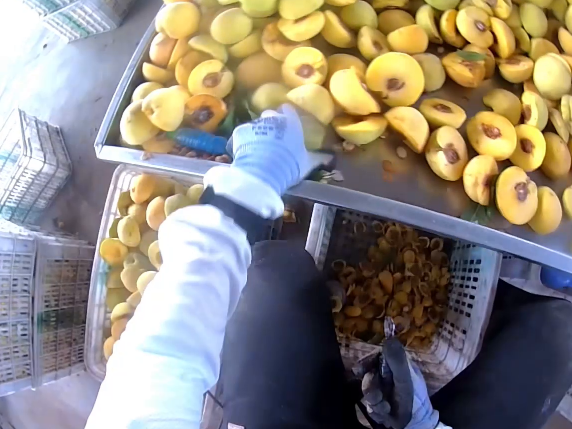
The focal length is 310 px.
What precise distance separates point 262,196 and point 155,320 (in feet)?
0.49

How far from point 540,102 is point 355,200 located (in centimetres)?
33.1

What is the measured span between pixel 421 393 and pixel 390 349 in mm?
70

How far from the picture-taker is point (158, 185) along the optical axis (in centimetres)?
62.0

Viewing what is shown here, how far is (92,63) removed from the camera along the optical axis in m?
1.15

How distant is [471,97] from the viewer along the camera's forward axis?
1.277 ft

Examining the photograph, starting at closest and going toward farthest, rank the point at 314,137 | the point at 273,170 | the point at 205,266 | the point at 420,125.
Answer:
1. the point at 205,266
2. the point at 273,170
3. the point at 420,125
4. the point at 314,137

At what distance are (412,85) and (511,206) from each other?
0.20 m

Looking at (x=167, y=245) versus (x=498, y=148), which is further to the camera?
(x=498, y=148)

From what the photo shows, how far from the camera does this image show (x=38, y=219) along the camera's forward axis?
0.99 metres

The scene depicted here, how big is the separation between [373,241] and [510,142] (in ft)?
1.50

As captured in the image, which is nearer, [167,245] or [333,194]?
[167,245]

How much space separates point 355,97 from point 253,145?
5.66 inches

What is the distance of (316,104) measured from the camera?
0.36m

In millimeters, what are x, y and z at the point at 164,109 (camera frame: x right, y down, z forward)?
(-159, -143, 371)

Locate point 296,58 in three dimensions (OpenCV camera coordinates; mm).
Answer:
(16, -224, 400)

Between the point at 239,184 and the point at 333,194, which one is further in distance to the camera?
the point at 333,194

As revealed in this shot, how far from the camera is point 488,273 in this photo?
45.4cm

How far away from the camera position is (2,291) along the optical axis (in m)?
0.54

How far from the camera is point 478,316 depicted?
17.54 inches

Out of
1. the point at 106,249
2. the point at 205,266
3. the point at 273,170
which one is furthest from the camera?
the point at 106,249

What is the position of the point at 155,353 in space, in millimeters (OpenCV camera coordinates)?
(-113, 119, 229)

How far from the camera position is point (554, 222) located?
31.2 centimetres
